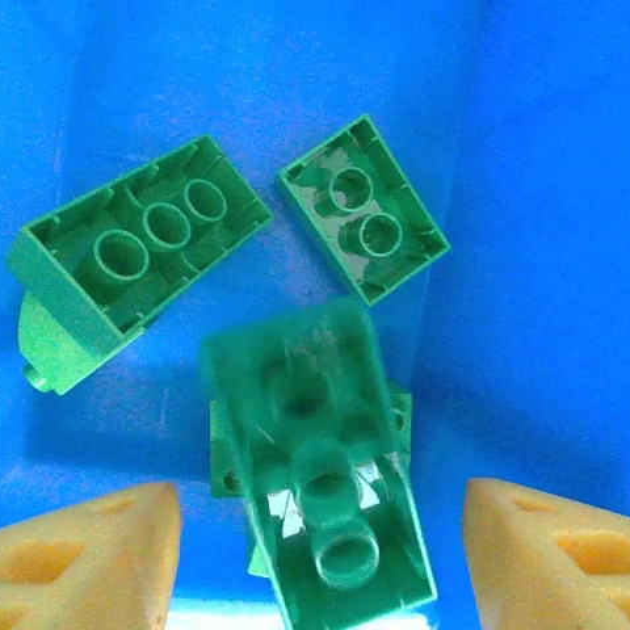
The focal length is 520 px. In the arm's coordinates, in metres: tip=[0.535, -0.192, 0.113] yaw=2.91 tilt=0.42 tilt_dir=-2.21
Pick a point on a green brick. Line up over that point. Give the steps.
Green brick: pixel (368, 219)
Where the gripper would land: (275, 403)
Offset right in the image ≈ 0.027 m
Offset up in the image ≈ 0.060 m
Image right, in the arm's axes = (cos(yaw), sin(yaw)) = (cos(2.91), sin(2.91)) = (-0.973, 0.230)
Image up, in the arm's axes = (-sin(yaw), cos(yaw)) = (-0.230, -0.973)
Move = offset right × image right + offset up × image up = 0.027 × (-0.973, 0.230) + 0.060 × (-0.230, -0.973) = (-0.040, -0.052) m
Goal = tip + move = (0.535, -0.192) + (-0.040, -0.052) = (0.495, -0.244) m
Length of the move = √((-0.040)² + (-0.052)²) = 0.066 m
Lined up before the move (within 0.02 m)? 0.066 ≥ 0.02, so no
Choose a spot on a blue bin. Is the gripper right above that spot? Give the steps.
Blue bin: pixel (555, 130)
Where the gripper would land: (275, 403)
Offset right in the image ≈ 0.063 m
Offset up in the image ≈ 0.078 m
Image right, in the arm's axes = (cos(yaw), sin(yaw)) = (cos(2.91), sin(2.91)) = (-0.973, 0.230)
Image up, in the arm's axes = (-sin(yaw), cos(yaw)) = (-0.230, -0.973)
Move = offset right × image right + offset up × image up = 0.063 × (-0.973, 0.230) + 0.078 × (-0.230, -0.973) = (-0.079, -0.061) m
Goal = tip + move = (0.535, -0.192) + (-0.079, -0.061) = (0.456, -0.253) m
Length of the move = √((-0.079)² + (-0.061)²) = 0.100 m
Lined up (within 0.02 m)? 0.100 ≥ 0.02, so no
